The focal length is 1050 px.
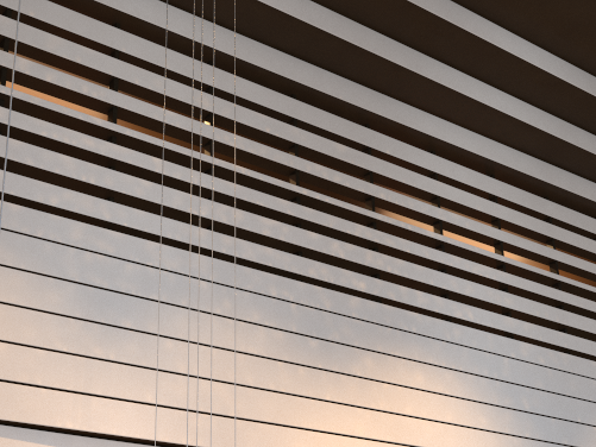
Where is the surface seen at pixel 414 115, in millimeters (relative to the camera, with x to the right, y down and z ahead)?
(782, -717, 7050)

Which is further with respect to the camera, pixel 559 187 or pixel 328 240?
pixel 559 187

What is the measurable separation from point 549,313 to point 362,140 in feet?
6.03

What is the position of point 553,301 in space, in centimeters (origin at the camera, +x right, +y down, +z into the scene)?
(184, 56, 743)

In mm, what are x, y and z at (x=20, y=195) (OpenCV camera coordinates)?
(-1291, -123, 5100)

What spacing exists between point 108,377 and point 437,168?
3.07 meters

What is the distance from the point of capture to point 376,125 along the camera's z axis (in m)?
6.97

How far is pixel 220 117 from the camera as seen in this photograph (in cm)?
618

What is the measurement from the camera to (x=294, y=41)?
645 cm

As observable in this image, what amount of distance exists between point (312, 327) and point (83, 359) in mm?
1412

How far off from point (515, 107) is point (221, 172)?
2.35 m

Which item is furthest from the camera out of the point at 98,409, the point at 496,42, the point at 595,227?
the point at 595,227

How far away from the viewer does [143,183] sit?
5.55 metres

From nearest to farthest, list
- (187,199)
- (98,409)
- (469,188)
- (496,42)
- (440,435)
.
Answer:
1. (98,409)
2. (187,199)
3. (440,435)
4. (496,42)
5. (469,188)

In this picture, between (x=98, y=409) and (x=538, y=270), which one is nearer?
(x=98, y=409)

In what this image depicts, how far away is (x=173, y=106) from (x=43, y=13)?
0.84 metres

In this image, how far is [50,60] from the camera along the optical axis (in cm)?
568

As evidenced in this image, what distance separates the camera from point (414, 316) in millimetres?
6418

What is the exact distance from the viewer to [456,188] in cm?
723

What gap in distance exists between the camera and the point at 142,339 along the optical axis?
17.0 feet

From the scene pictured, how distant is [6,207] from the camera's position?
503 centimetres

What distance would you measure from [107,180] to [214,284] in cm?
76

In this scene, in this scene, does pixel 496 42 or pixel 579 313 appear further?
pixel 579 313
